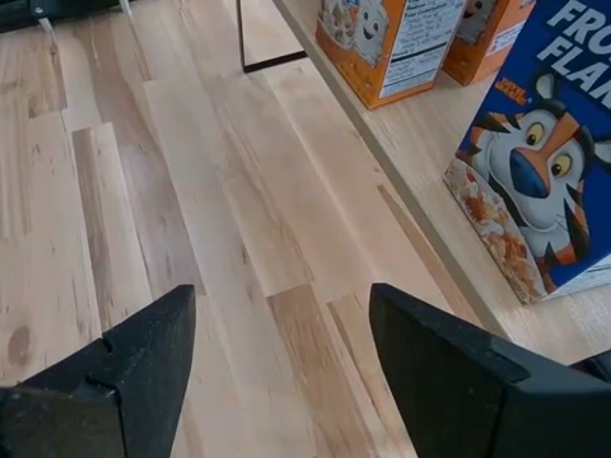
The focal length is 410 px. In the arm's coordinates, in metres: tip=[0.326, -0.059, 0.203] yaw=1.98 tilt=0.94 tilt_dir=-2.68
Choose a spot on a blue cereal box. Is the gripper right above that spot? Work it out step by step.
Blue cereal box: pixel (547, 173)
Spot straight below the gripper: (284, 424)
Error right in the image ≈ 0.093 m
Error up in the image ≈ 0.050 m
Image right, in the arm's axes = (cos(yaw), sin(yaw)) = (cos(1.98), sin(1.98)) = (-0.398, 0.917)
Image up, in the arm's axes = (-sin(yaw), cos(yaw)) = (-0.917, -0.398)
Move = error right * image right + error up * image up = 0.093 * (-0.398, 0.917) + 0.050 * (-0.917, -0.398) = (-0.083, 0.065) m
Goal = tip + move = (0.326, -0.059) + (-0.083, 0.065) = (0.243, 0.006) m
Length of the move = sqrt((-0.083)^2 + 0.065^2) = 0.105 m
Lined up (within 0.02 m)? 0.105 >= 0.02, so no
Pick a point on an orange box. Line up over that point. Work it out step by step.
Orange box: pixel (383, 37)
Spot straight below the gripper: (284, 424)
Error right in the image ≈ 0.053 m
Error up in the image ≈ 0.143 m
Image right, in the arm's axes = (cos(yaw), sin(yaw)) = (cos(1.98), sin(1.98)) = (-0.398, 0.917)
Image up, in the arm's axes = (-sin(yaw), cos(yaw)) = (-0.917, -0.398)
Move = error right * image right + error up * image up = 0.053 * (-0.398, 0.917) + 0.143 * (-0.917, -0.398) = (-0.152, -0.008) m
Goal = tip + move = (0.326, -0.059) + (-0.152, -0.008) = (0.174, -0.067) m
Length of the move = sqrt((-0.152)^2 + (-0.008)^2) = 0.152 m
Lined up already (within 0.02 m)? 0.152 >= 0.02, so no
